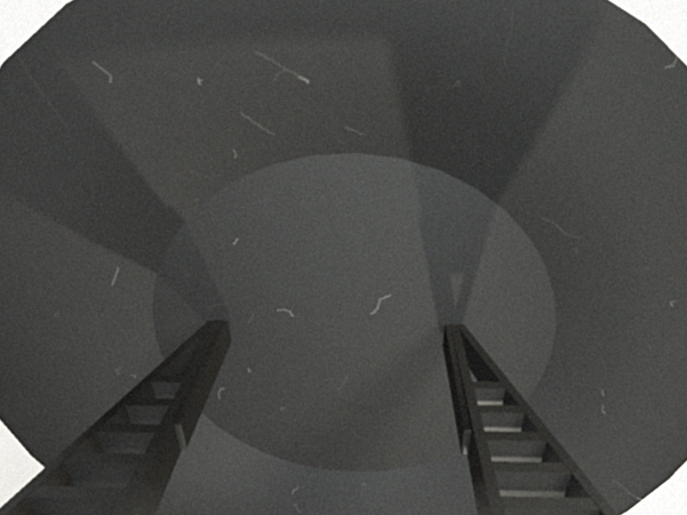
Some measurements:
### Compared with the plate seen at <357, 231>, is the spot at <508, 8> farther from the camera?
no

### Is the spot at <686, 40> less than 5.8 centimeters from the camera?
no

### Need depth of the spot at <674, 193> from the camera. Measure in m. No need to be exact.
0.09 meters

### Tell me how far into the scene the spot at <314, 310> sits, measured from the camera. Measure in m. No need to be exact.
0.12 meters

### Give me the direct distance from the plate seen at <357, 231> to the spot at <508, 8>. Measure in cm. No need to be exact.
6 centimeters

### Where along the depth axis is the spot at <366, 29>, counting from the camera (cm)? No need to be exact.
8 centimeters

